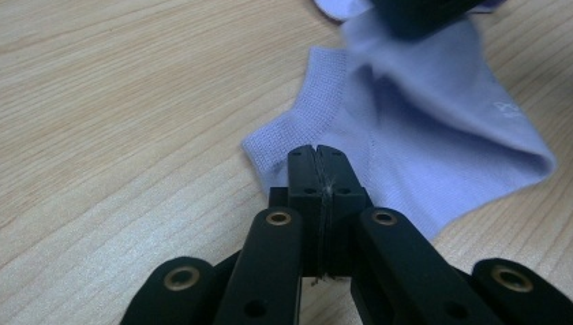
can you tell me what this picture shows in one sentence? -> a black robot gripper is over a light wood-grain table with a lavender sock on it, and another dark blurry shape is near the top.
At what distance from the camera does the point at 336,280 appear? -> about 0.095 metres
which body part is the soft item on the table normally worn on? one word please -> feet
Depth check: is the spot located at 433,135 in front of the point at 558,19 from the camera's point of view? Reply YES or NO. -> YES
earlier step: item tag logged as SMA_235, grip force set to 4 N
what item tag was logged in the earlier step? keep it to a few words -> SMA_235
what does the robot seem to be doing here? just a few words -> handling a sock
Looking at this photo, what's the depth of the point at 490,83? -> about 0.129 metres
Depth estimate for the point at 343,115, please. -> about 0.110 metres
